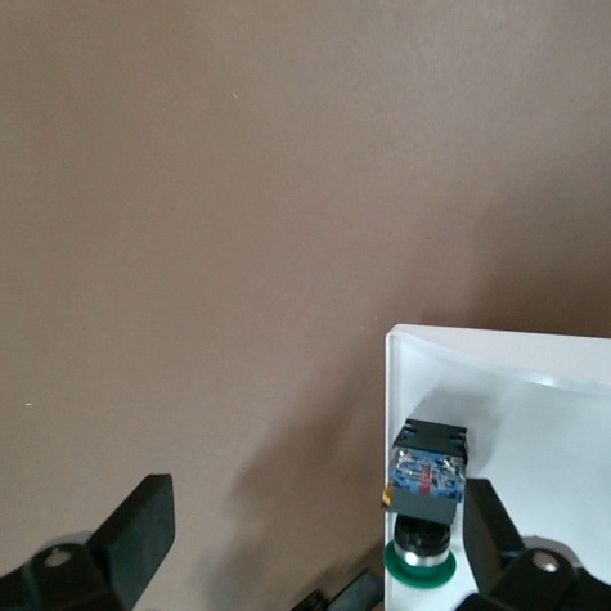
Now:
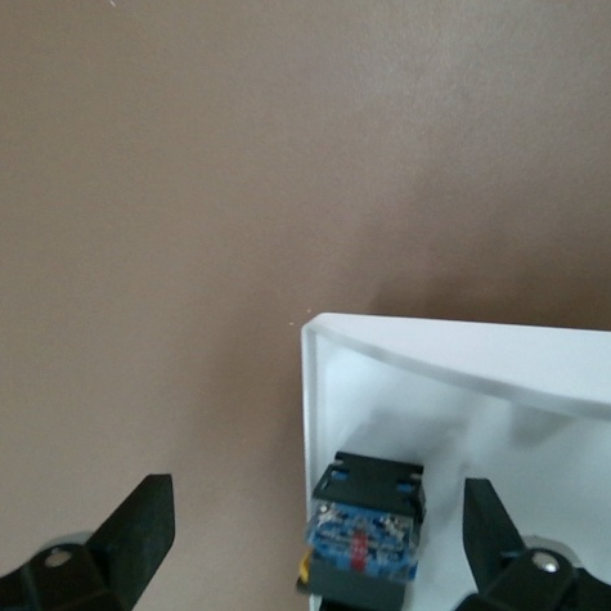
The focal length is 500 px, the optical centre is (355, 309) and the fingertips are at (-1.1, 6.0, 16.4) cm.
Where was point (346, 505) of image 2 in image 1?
[417, 450]
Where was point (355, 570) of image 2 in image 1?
[423, 493]
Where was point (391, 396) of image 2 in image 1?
[446, 380]
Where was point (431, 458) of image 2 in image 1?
[472, 423]
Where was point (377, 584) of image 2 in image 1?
[437, 503]
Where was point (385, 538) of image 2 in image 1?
[443, 472]
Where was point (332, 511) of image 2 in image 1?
[408, 454]
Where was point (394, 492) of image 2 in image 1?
[448, 443]
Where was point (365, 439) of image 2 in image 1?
[427, 409]
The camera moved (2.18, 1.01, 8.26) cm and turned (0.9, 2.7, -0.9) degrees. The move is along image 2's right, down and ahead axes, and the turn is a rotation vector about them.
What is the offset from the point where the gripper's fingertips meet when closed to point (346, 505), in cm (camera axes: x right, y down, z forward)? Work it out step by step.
Same point in image 1: (417, 450)
Lens distortion: small
Without the rotation = (417, 450) rotated by (-0.9, -2.7, 0.9) degrees = (391, 459)
Parallax in y = 459 − 505 = -46 px
Pixels from centre = 459 − 309 = 150 px
Depth = (focal length × move down − pixels from centre × move ahead) / parallax = (500 × 1.01 − 150 × 8.26) / (-46) = (505 − 1239) / (-46) = -734 / (-46) = 16.0 cm
Right of the camera = (x − centre x) × depth / focal length = (346 − 355) × 16.0 / 500 = -0.3 cm
Down from the camera = (y − centre y) × depth / focal length = (505 − 309) × 16.0 / 500 = 6.3 cm
From the fingertips = (right, down, depth) − fingertips = (-0.3, 6.3, 16.0) − (-1.1, 6.0, 16.4) = (0.8, 0.3, -0.4) cm
Between the fingers? yes
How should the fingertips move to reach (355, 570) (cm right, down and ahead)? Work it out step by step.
Same point in image 1: (423, 493)
Lens distortion: small
Without the rotation = (423, 493) rotated by (-0.9, -2.7, 0.9) degrees = (397, 502)
Parallax in y = 502 − 570 = -68 px
Pixels from centre = 502 − 309 = 193 px
Depth = (focal length × move down − pixels from centre × move ahead) / parallax = (500 × 1.01 − 193 × 8.26) / (-68) = (505 − 1594.18) / (-68) = -1089.18 / (-68) = 16.0 cm
Right of the camera = (x − centre x) × depth / focal length = (355 − 355) × 16.0 / 500 = 0.0 cm
Down from the camera = (y − centre y) × depth / focal length = (570 − 309) × 16.0 / 500 = 8.4 cm
From the fingertips = (right, down, depth) − fingertips = (0.0, 8.4, 16.0) − (-1.1, 6.0, 16.4) = (1.1, 2.4, -0.4) cm
Between the fingers? no
